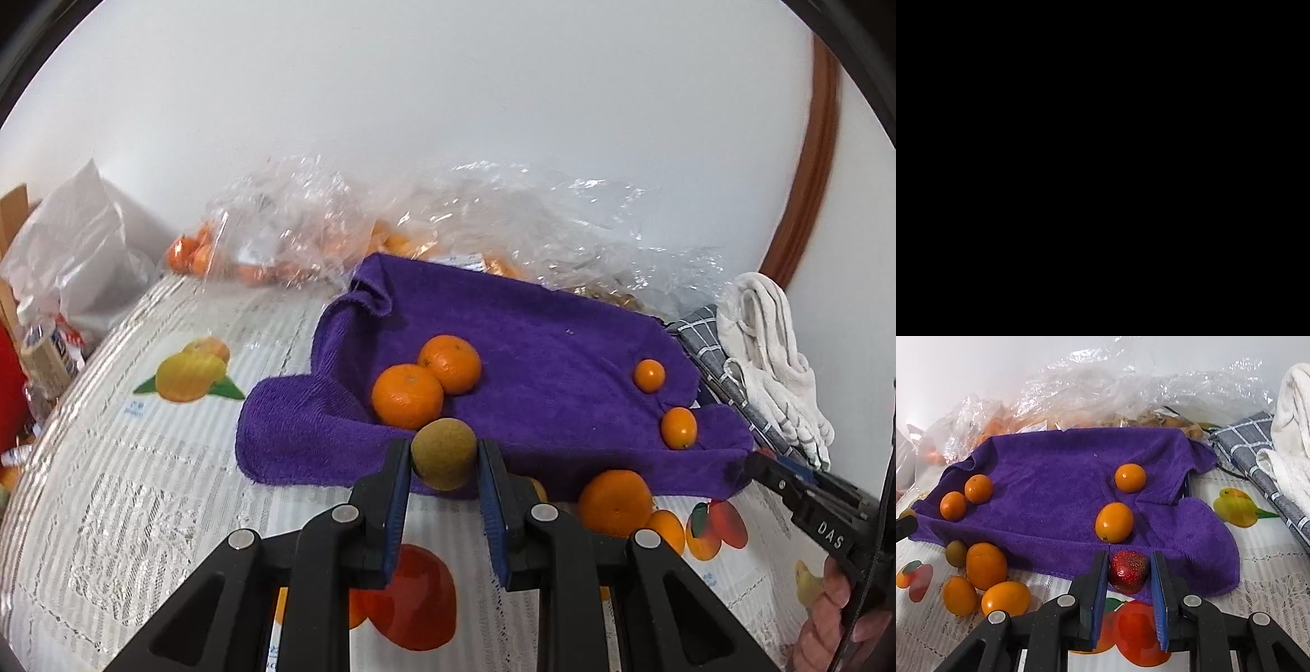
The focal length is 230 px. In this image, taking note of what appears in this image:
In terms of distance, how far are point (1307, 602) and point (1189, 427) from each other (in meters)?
0.29

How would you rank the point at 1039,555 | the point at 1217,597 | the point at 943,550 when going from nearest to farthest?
the point at 1217,597 → the point at 1039,555 → the point at 943,550

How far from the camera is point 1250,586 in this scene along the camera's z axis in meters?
0.14

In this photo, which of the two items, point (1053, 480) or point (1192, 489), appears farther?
point (1053, 480)

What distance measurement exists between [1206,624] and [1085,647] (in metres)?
0.04

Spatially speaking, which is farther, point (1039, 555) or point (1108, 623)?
point (1039, 555)

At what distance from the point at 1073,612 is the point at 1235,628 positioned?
0.188 ft

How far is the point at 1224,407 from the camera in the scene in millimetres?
269

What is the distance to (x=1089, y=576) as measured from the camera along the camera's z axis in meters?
0.09

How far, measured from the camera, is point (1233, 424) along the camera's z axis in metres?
0.27

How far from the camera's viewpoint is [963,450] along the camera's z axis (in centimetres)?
36.2

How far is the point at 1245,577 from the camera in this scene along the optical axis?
0.490 feet

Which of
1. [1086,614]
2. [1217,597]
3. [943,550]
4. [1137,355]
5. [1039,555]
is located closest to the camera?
[1086,614]

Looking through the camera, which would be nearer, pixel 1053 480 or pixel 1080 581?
pixel 1080 581

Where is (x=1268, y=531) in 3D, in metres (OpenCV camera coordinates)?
(0.159, 0.029, 0.177)

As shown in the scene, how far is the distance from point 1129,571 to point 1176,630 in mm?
41

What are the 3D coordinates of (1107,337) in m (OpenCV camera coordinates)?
(-0.001, -0.286, 0.316)

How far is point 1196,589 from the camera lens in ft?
0.47

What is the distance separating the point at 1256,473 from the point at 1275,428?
0.11 m

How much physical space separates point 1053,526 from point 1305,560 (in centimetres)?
24.7

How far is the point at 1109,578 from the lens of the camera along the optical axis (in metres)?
0.11

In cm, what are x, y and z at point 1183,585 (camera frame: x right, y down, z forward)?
(3.3, 3.4, 8.6)

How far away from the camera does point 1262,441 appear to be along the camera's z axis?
237 mm
